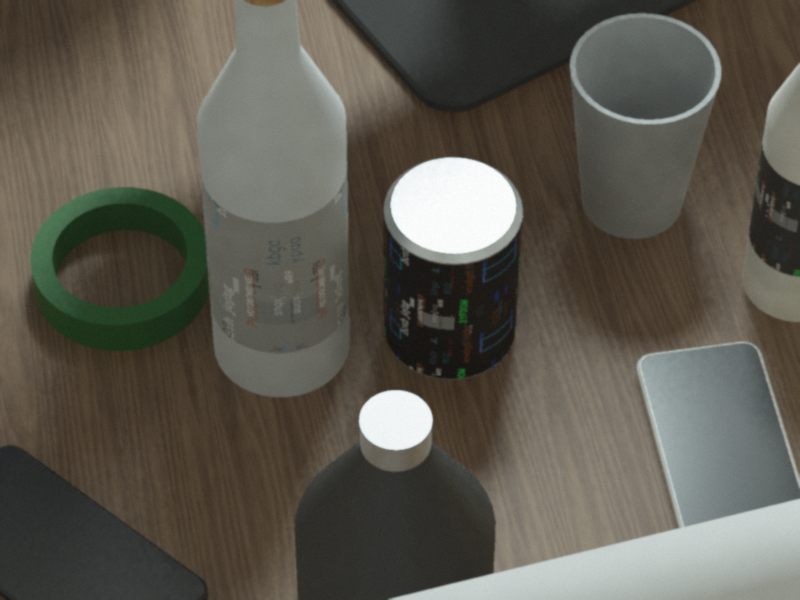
- What's the camera's distance to the cup at (x=643, y=85)?
- Roughly 1.65 m.
- Estimate how far from the lens the can at (x=451, y=267) is.
- Roughly 1.51 m.
- What depth would a depth sensor at the camera report for the phone at (x=717, y=431)?
- Roughly 1.56 m.
- how far is the can at (x=451, y=267) from the phone at (x=717, y=431) in real life
- Roughly 0.18 m.
- From where this photo was taken, how far away is pixel (x=753, y=426)?
- Roughly 1.57 m.
- What depth does the camera see pixel (x=785, y=141) at?
- Roughly 1.52 m.
